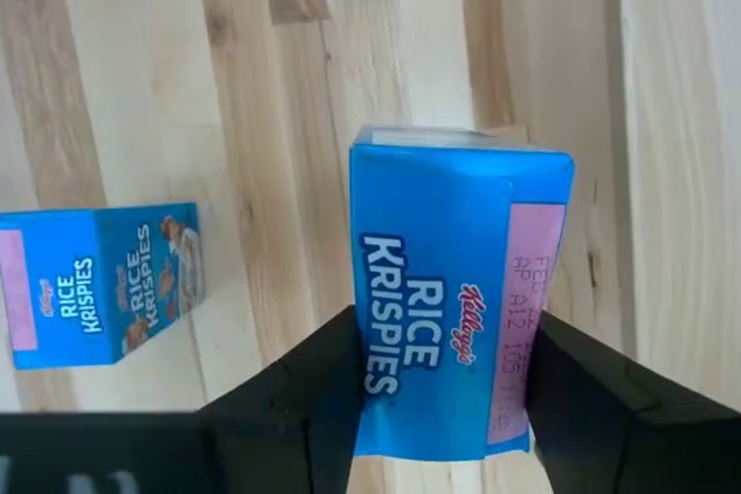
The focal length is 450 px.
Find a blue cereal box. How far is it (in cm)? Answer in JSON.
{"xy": [103, 280], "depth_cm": 19.7}
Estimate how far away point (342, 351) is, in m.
0.08
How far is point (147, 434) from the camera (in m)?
0.04
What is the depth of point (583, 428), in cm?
7.1
